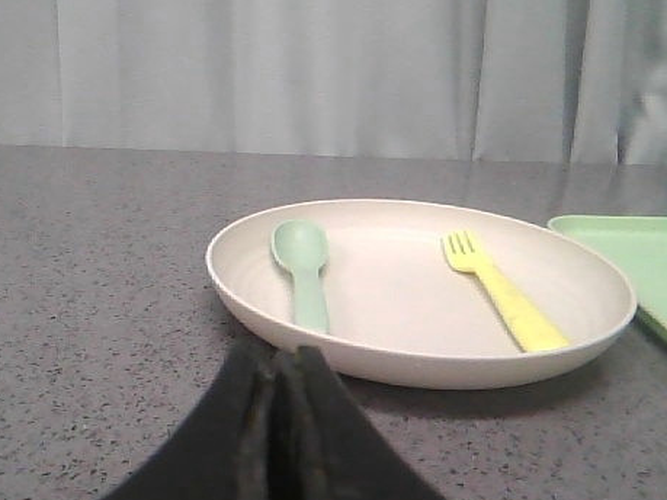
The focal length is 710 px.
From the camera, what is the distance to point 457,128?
0.775 meters

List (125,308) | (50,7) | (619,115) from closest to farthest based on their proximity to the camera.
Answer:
(125,308), (50,7), (619,115)

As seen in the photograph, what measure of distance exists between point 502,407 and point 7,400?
21.1 cm

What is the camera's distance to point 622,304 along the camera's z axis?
0.370 m

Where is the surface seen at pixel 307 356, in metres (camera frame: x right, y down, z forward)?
(-0.004, 0.017, 0.116)

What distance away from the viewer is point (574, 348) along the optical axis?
30.3 centimetres

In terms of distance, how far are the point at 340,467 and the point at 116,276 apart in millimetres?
368

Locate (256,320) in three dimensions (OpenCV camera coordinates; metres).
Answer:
(-0.035, 0.032, 0.322)

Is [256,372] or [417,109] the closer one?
[256,372]

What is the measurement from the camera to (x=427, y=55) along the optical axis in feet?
2.436

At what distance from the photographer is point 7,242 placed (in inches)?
18.63

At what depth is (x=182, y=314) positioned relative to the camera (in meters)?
0.382

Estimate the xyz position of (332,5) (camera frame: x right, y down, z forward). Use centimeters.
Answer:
(-0.2, -24.7, 71.8)

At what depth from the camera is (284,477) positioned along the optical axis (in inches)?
4.16

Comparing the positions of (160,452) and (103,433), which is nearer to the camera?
(160,452)

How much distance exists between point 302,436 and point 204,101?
68.9cm

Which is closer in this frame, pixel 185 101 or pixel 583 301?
pixel 583 301

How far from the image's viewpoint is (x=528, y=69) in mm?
751

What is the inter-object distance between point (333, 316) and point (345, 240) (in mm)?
103

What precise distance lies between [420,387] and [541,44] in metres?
0.542

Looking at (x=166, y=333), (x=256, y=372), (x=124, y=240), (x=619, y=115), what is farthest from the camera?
(x=619, y=115)

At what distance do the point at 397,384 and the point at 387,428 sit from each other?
20mm

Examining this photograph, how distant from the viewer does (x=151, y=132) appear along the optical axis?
749 millimetres
